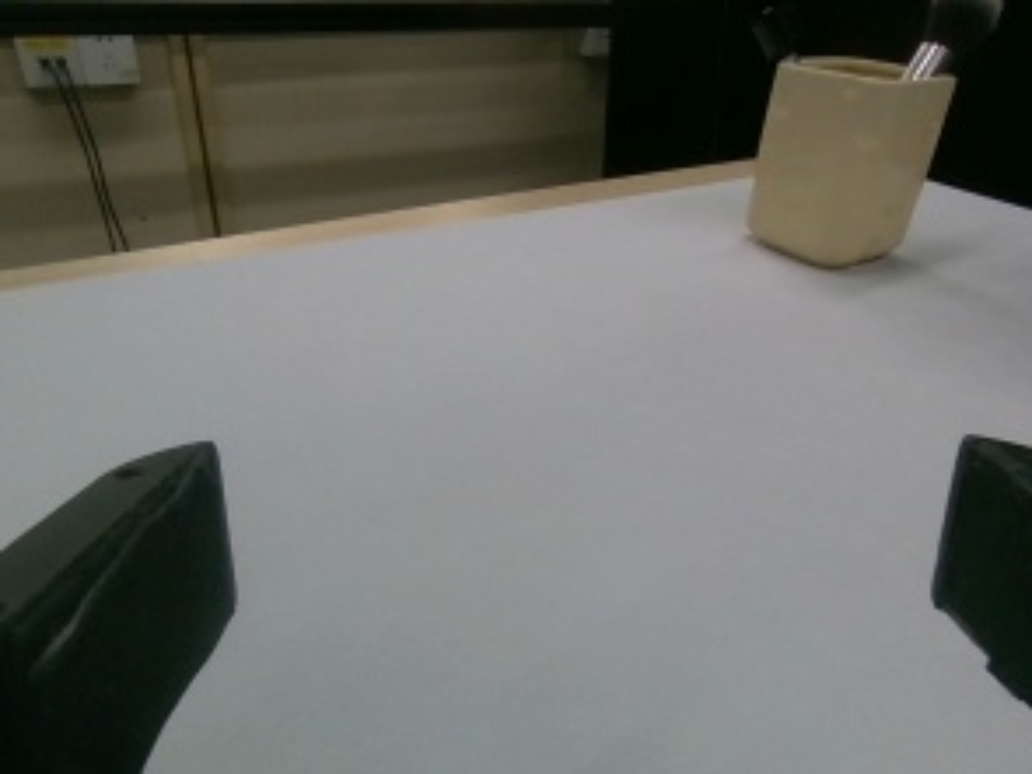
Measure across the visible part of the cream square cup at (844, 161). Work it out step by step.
Physical size: about 10.1 cm
Opposite edges: (759, 142), (926, 180)
Size in the image = sqrt((926 - 759)^2 + (180 - 142)^2) = 171 px
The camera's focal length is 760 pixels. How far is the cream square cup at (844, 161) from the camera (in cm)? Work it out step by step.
Depth = focal length * physical size / size in the image = 760 * 10.1 / 171 = 44.9 cm
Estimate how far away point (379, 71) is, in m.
1.533
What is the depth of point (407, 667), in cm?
20.3
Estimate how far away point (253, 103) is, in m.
1.426
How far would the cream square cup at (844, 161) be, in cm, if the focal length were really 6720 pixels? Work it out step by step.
Depth = focal length * physical size / size in the image = 6720 * 10.1 / 171 = 396.9 cm
